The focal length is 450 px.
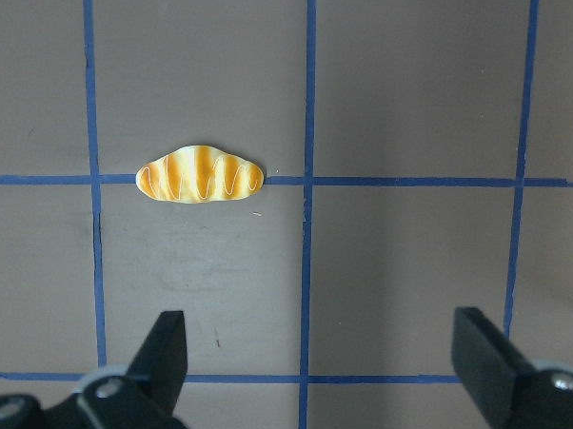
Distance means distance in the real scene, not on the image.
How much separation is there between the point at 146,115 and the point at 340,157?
22.0 cm

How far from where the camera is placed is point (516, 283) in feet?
1.705

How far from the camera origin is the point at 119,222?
1.666 ft

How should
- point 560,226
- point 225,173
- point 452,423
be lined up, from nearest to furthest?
point 225,173 → point 560,226 → point 452,423

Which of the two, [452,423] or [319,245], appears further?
[452,423]

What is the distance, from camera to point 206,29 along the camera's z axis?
0.478 metres

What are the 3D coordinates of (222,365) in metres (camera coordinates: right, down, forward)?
(-0.077, 0.181, 0.533)

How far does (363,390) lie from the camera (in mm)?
539

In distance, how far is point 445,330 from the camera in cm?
52.8

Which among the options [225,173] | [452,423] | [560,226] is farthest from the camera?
[452,423]

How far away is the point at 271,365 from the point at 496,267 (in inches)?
11.32

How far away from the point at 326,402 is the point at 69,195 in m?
0.387

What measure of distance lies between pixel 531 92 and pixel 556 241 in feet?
0.564

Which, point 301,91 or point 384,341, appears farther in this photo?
point 384,341

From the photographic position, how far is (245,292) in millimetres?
520

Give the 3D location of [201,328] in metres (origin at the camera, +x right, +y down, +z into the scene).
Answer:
(-0.100, 0.135, 0.527)

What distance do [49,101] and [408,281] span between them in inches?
17.81

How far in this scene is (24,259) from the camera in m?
0.514

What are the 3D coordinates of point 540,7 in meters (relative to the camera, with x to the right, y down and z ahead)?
(0.273, -0.224, 0.474)

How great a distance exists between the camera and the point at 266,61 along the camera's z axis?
48.3cm

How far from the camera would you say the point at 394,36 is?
0.479 meters

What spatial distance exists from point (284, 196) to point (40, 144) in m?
0.278
